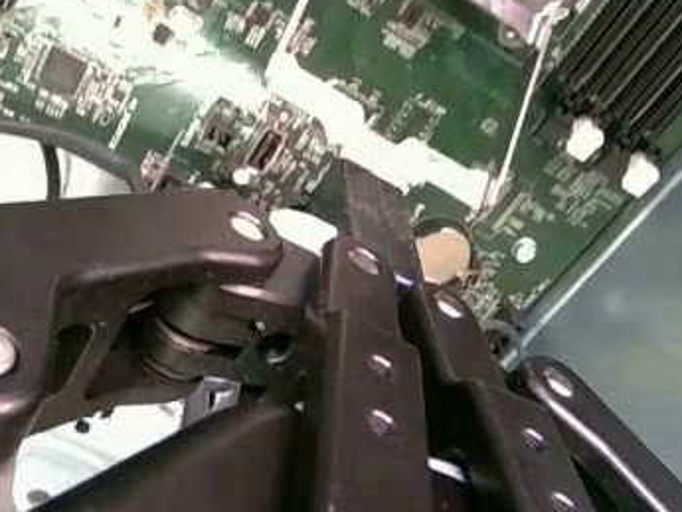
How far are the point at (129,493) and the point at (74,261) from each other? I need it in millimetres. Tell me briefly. Roughly 30 mm in a straight line.
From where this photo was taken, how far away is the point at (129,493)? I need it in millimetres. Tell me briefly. Roughly 66 mm from the viewpoint.
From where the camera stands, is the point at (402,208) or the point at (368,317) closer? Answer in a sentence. The nearer one is the point at (368,317).
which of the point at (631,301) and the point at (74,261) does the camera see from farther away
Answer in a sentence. The point at (631,301), it's more distant.
